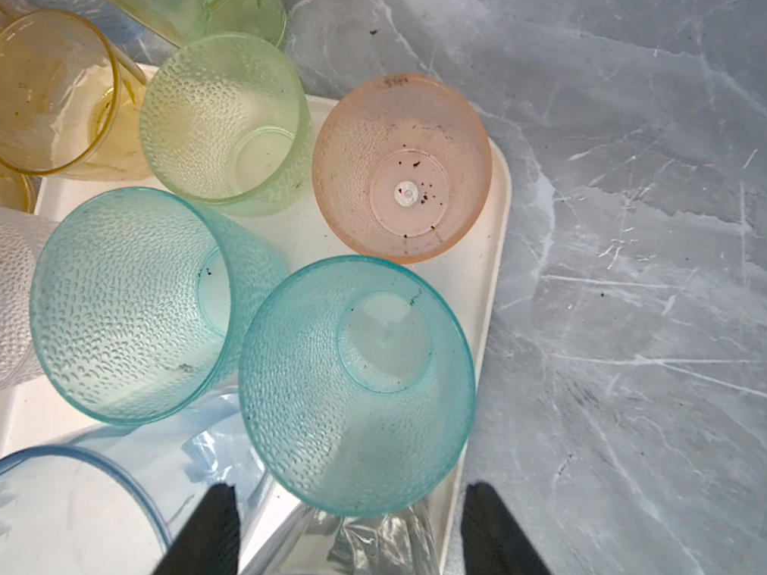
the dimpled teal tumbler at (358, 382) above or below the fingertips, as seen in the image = above
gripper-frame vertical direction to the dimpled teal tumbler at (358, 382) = down
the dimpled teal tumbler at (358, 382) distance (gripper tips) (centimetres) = 7.6
